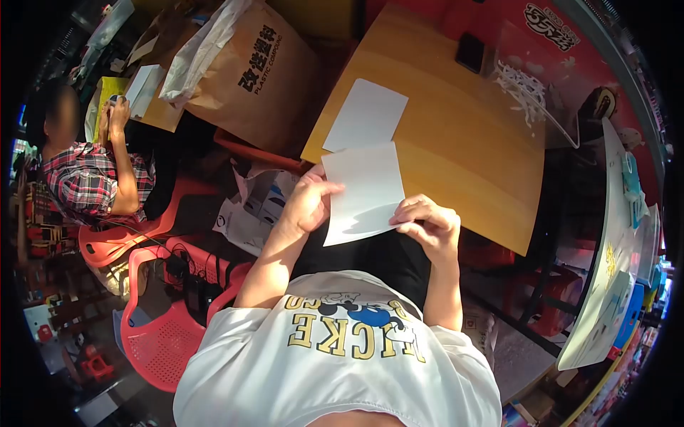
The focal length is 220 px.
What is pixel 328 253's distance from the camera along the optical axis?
52.6cm

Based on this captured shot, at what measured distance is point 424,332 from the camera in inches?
11.45

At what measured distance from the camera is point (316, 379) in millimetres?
178

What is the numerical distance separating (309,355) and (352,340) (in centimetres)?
6.4

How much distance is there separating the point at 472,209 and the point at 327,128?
347 mm

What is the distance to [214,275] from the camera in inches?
26.67

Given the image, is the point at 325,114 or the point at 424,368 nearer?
the point at 424,368

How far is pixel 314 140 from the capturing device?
0.429 metres

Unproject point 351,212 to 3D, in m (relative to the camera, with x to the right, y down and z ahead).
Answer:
(0.010, 0.002, 0.361)

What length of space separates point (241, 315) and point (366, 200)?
0.282 m

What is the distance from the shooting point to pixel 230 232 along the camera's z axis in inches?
30.35

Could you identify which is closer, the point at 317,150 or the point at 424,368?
the point at 424,368

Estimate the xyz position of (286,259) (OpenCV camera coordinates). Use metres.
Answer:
(-0.099, 0.081, 0.350)

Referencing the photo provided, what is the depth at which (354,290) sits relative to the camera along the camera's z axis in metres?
0.407

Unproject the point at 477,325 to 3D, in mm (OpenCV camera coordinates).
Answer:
(577, 499, 735)

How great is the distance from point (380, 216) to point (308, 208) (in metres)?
0.109

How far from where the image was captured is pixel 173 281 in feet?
2.185

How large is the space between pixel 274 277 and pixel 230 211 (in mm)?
584

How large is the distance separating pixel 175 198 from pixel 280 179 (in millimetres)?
472

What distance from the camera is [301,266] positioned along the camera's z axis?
52.7cm
